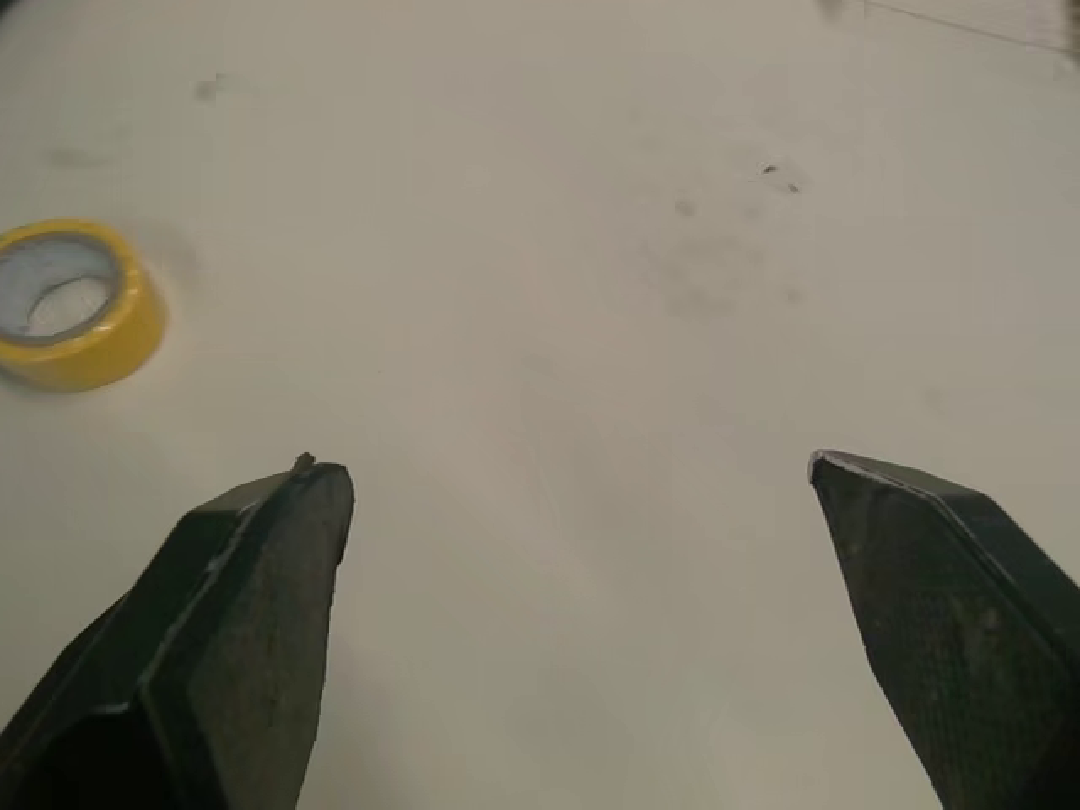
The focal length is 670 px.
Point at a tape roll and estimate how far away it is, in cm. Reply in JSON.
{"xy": [80, 304], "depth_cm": 19.9}
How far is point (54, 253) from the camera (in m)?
0.193
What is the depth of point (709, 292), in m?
0.230
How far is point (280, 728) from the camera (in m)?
0.070
